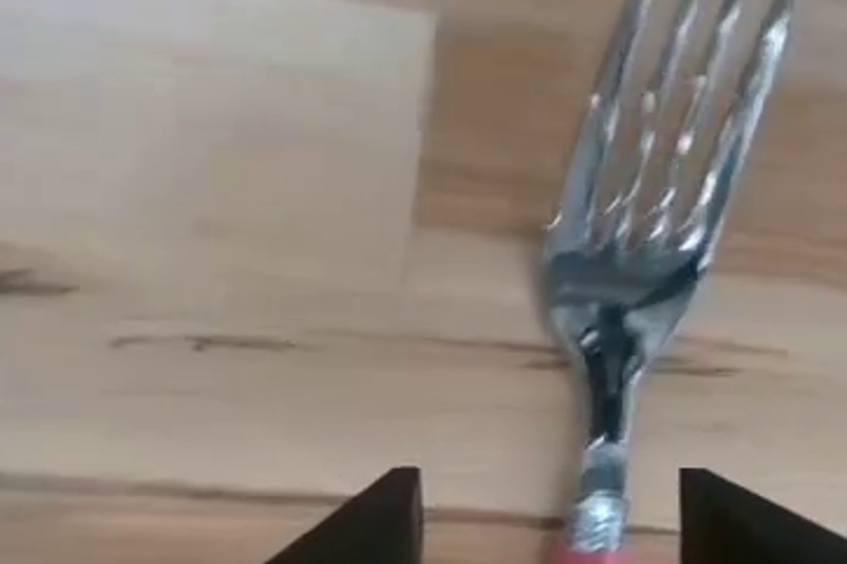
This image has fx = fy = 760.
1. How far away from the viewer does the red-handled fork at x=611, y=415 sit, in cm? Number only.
13.7
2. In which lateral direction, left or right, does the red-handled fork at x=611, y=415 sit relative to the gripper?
right
